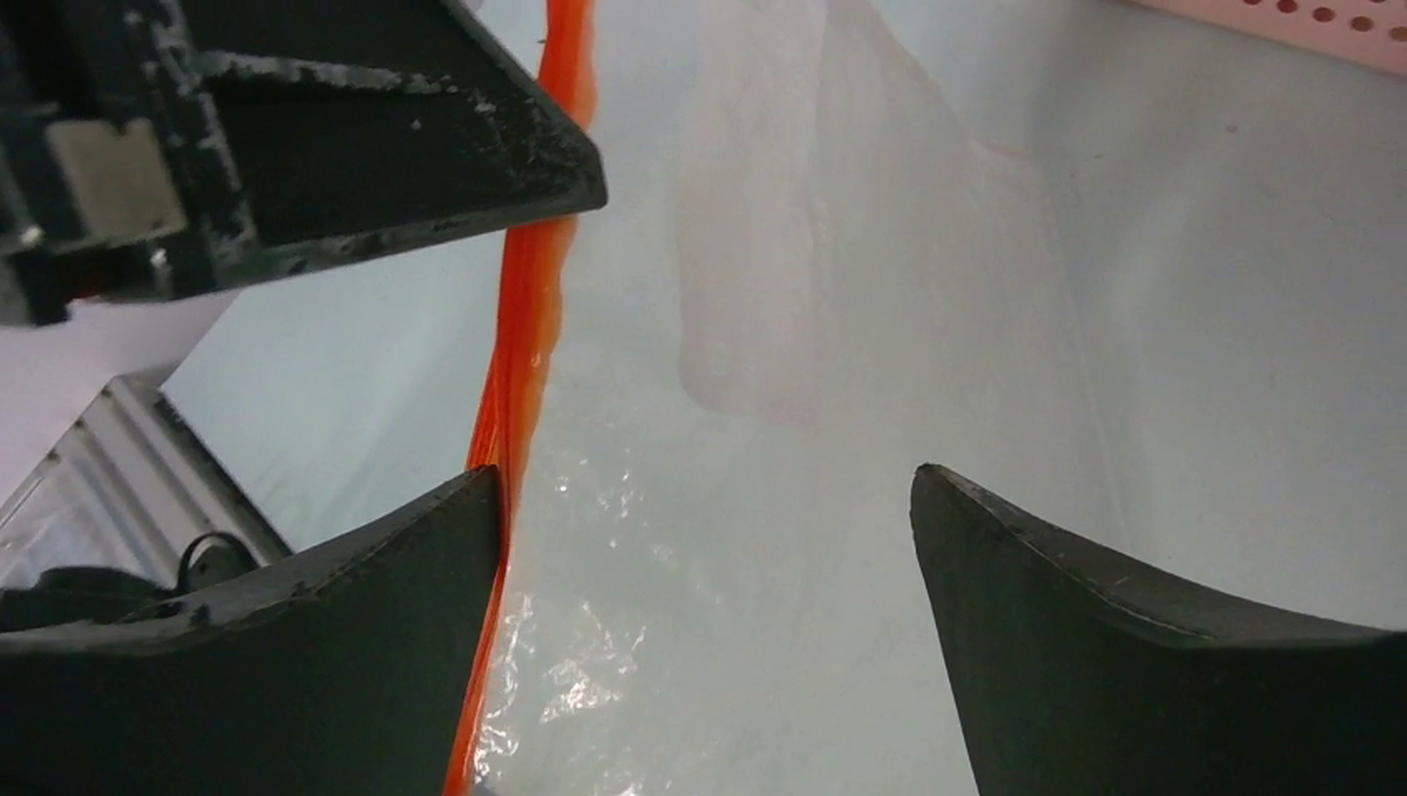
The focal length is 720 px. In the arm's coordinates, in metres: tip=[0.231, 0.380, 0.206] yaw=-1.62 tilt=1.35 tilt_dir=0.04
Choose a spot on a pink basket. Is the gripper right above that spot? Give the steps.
Pink basket: pixel (1361, 37)
Where the gripper would land: (864, 617)
Gap right in the image ≈ 0.242 m
Gap up in the image ≈ 0.230 m
Image right, in the arm's axes = (cos(yaw), sin(yaw)) = (cos(-1.62), sin(-1.62)) = (-0.049, -0.999)
Image up, in the arm's axes = (-sin(yaw), cos(yaw)) = (0.999, -0.049)
Move = gap right · image right + gap up · image up = 0.242 · (-0.049, -0.999) + 0.230 · (0.999, -0.049) = (0.218, -0.253) m
Goal = tip + move = (0.231, 0.380) + (0.218, -0.253) = (0.449, 0.127) m
Length of the move = √(0.218² + (-0.253)²) = 0.334 m
Lined up (within 0.02 m)? 0.334 ≥ 0.02, so no
